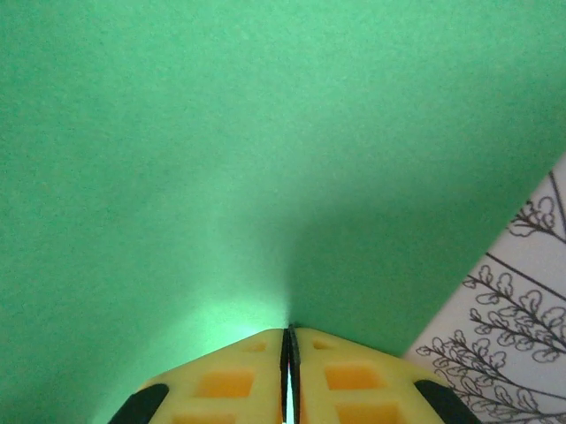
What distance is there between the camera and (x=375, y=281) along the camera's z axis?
0.071 metres

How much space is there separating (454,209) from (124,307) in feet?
0.303

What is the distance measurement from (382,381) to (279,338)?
0.084 feet

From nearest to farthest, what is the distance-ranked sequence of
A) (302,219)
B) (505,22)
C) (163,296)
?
(505,22) < (302,219) < (163,296)

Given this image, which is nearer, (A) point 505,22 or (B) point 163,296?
(A) point 505,22

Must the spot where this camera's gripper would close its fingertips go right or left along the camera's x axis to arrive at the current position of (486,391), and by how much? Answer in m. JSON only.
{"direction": "right", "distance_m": 0.038}

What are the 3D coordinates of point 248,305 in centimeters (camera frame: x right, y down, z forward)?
(-1.0, 2.4, 9.0)

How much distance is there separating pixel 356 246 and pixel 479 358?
0.031 meters

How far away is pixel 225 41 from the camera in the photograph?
0.205ft

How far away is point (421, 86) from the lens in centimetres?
5.3

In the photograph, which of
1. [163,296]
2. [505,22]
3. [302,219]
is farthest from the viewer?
[163,296]

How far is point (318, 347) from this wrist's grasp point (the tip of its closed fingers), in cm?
1.7

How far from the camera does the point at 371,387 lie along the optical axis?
0.070 meters

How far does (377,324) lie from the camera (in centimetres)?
7.5

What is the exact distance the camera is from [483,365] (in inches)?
2.58

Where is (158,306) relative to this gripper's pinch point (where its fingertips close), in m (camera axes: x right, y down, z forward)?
(-0.038, -0.008, 0.006)

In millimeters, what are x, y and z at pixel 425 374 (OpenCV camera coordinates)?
(27, 31, 65)

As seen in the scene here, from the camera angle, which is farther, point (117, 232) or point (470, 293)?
point (117, 232)

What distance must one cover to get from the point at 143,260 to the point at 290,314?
0.043 m

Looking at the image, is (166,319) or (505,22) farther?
(166,319)

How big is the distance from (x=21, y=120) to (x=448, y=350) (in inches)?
4.35

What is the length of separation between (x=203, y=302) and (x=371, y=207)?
55 mm

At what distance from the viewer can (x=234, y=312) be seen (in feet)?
0.303

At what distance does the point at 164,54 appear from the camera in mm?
67

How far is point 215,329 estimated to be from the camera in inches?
3.83

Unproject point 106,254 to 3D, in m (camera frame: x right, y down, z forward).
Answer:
(-0.050, 0.012, 0.095)
